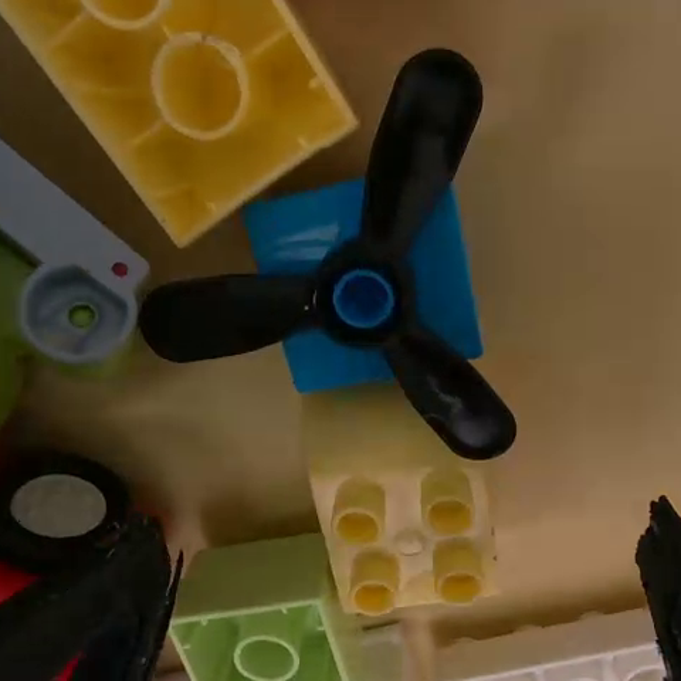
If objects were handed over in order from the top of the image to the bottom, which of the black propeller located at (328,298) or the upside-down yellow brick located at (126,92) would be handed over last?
The black propeller.
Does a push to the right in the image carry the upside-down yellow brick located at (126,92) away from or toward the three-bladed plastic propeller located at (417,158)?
Toward.
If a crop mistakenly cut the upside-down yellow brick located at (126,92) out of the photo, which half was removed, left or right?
Left.
